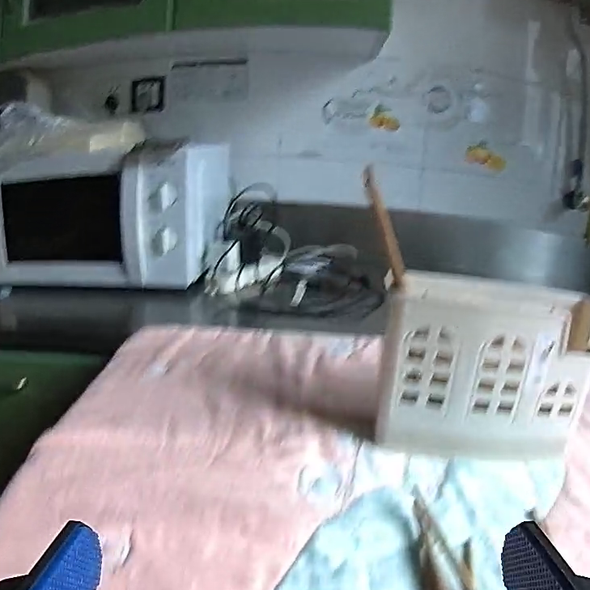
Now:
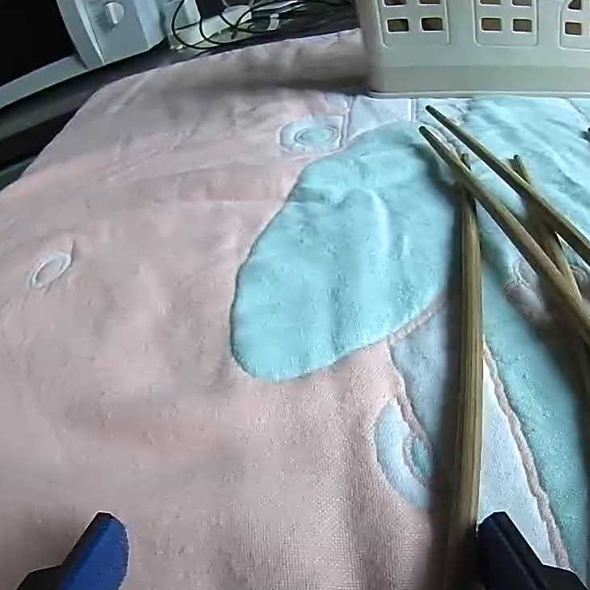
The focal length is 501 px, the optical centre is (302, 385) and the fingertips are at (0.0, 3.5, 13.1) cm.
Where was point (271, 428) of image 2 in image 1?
out of view
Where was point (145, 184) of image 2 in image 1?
[191, 500]
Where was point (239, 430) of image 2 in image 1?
out of view
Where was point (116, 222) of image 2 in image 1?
[168, 530]
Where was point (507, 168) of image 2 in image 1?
[457, 557]
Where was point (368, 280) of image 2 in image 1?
out of view
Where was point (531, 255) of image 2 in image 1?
out of view
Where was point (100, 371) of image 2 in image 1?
out of view
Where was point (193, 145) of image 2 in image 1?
[229, 464]
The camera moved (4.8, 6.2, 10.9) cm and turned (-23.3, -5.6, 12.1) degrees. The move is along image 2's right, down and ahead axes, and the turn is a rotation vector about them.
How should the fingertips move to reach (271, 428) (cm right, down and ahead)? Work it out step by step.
In image 1: out of view, so can't triangulate
Estimated depth ≈ 14.9 cm
Right of the camera = (x - centre x) * depth / focal length = (271 - 302) * 14.9 / 501 = -0.9 cm
Down from the camera = (y - centre y) * depth / focal length = (428 - 385) * 14.9 / 501 = 1.3 cm
From the fingertips = (right, down, depth) - fingertips = (-0.9, 1.3, 14.9) - (0.0, 3.5, 13.1) = (-0.9, -2.2, 1.8) cm
Would closing now pinch that exact spot? no
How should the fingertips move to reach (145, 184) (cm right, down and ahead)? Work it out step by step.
In image 1: (191, 500)
Lens distortion: too large to triangulate
Estimated depth ≈ 26.9 cm
Right of the camera ≈ -9.3 cm
Down from the camera ≈ -11.8 cm
From the fingertips = (right, down, depth) - fingertips = (-9.3, -11.8, 26.9) - (0.0, 3.5, 13.1) = (-9.3, -15.3, 13.8) cm
Would closing now pinch that exact spot? no
